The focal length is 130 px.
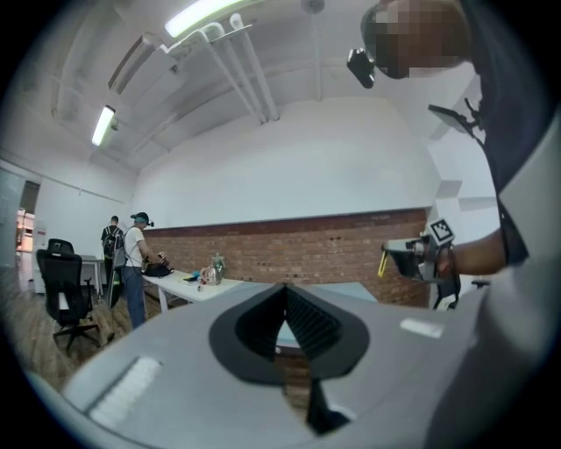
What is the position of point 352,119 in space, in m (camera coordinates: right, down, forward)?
(0.840, -1.188, 1.241)

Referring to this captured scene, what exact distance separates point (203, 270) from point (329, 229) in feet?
4.273

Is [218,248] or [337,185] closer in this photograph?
[337,185]

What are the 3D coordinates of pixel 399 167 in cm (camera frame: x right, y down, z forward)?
(119.3, -53.0, 103.8)

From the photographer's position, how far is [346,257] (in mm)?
1175

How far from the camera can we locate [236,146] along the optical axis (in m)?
1.556

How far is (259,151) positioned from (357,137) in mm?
1109

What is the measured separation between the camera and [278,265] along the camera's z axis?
1318mm

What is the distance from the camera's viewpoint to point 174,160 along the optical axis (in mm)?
1907

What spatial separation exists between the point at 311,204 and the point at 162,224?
2.246 m

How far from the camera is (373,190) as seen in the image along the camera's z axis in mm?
1081

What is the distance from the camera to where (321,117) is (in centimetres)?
134.2

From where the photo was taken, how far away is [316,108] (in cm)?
138.6

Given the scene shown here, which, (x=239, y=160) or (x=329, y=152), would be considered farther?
(x=239, y=160)

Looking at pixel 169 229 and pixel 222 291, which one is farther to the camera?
pixel 169 229

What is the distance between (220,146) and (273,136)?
788 millimetres

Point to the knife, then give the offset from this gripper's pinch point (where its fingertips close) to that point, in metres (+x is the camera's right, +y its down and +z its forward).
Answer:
(383, 262), offset (0.300, 0.076, 0.226)

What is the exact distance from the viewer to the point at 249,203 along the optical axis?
4.466 feet
